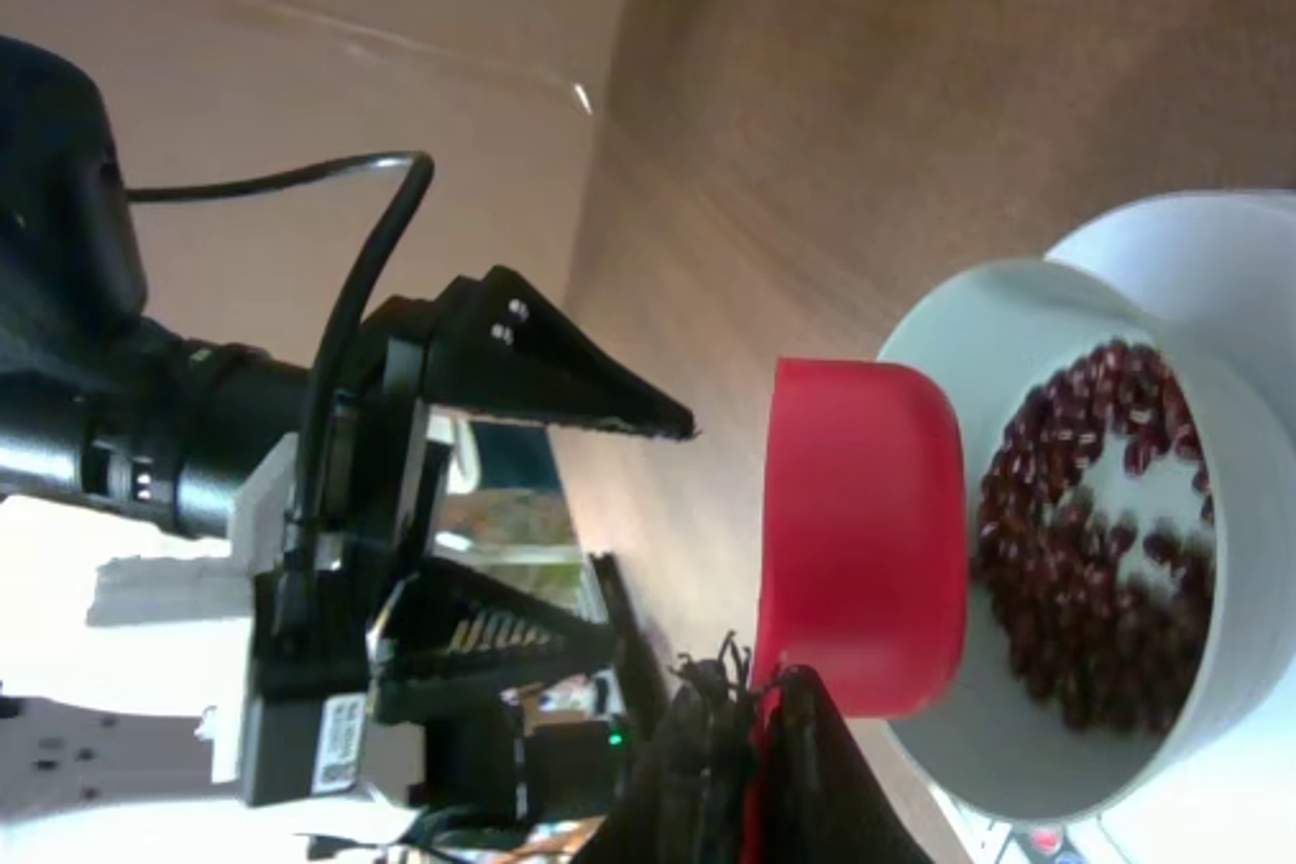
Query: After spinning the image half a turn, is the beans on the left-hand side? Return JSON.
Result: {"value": "yes"}
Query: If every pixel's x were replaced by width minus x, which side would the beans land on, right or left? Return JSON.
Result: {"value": "left"}
